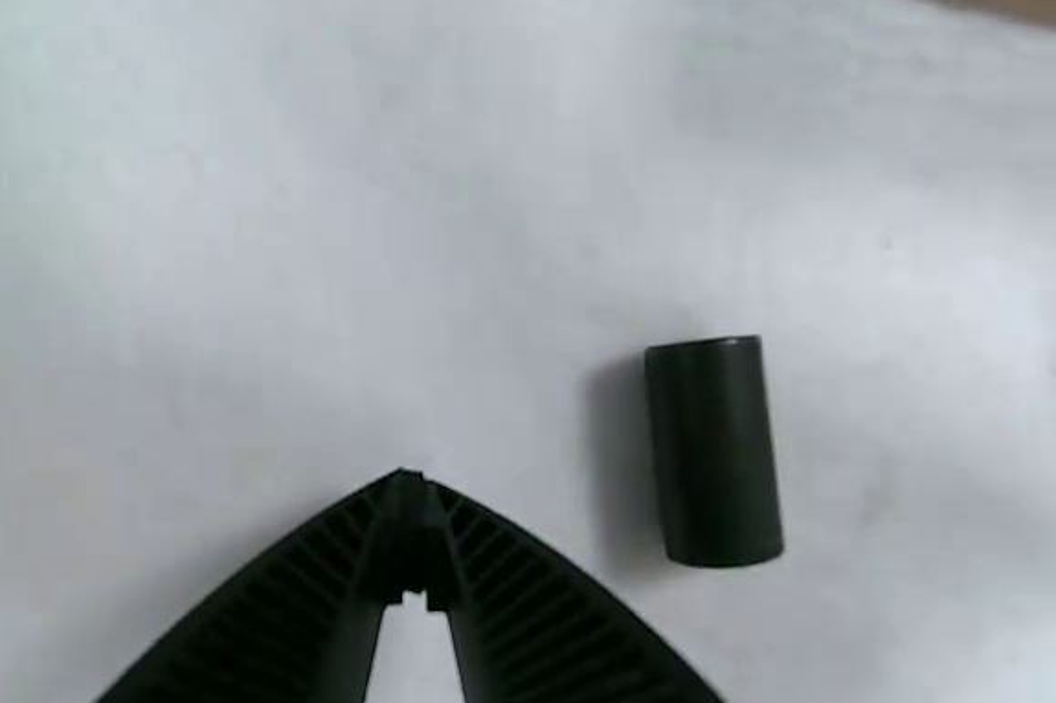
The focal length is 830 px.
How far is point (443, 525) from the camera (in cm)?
11.7
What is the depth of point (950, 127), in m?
0.146
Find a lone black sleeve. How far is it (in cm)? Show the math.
Location: (715, 452)
Opposite edges: (699, 340), (726, 568)
Apparent span = sqrt((726 - 699)^2 + (568 - 340)^2) = 230 px
Actual span: about 3.5 cm
Distance from the camera = focal length * actual span / apparent span = 830 * 3.5 / 230 = 12.6 cm
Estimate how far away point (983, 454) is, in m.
0.147
